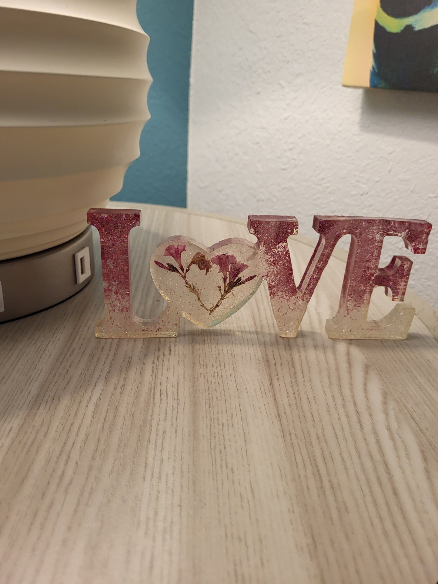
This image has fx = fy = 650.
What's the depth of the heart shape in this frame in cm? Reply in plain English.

Approximately 39 centimetres.

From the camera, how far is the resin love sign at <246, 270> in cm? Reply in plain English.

Looks like 39 centimetres.

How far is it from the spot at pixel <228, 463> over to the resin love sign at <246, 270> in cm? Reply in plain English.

That's roughly 12 centimetres.

